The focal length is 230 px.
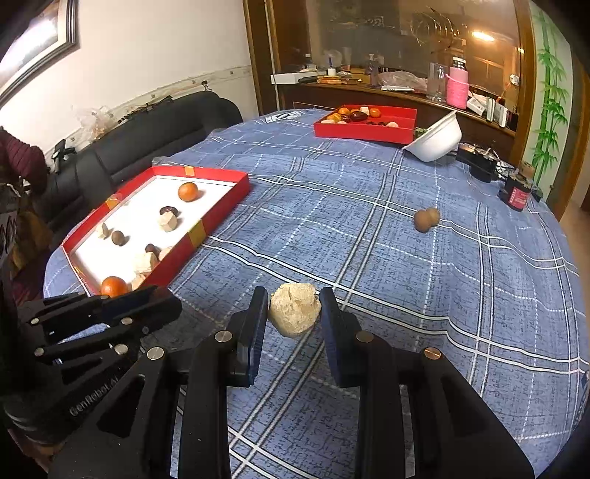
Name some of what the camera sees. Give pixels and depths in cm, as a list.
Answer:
- brown nut (426, 219): 23.4 cm
- blue plaid tablecloth (406, 258): 21.9 cm
- tipped white bowl (437, 142): 31.0 cm
- pale crumbly chunk (295, 310): 10.4 cm

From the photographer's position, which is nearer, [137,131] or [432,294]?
[432,294]

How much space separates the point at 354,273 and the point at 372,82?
90.7cm

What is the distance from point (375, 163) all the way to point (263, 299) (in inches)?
14.44

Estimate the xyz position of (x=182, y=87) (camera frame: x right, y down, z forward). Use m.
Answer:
(-0.723, -1.014, 1.120)

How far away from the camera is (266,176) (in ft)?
1.202

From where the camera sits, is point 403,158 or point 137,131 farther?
point 137,131

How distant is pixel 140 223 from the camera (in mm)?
301

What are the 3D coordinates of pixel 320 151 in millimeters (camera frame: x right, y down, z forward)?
(58, -181, 432)

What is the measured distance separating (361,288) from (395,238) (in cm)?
8.3

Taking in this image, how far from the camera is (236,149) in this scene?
48.3 centimetres

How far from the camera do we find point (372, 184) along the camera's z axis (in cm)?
32.5

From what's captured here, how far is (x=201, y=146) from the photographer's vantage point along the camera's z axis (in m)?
0.526

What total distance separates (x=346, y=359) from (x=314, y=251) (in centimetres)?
17.5

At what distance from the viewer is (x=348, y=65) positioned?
2.866 ft

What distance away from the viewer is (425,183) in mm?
318

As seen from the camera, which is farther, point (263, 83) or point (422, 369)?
point (263, 83)

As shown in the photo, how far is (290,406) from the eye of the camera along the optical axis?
12.9cm
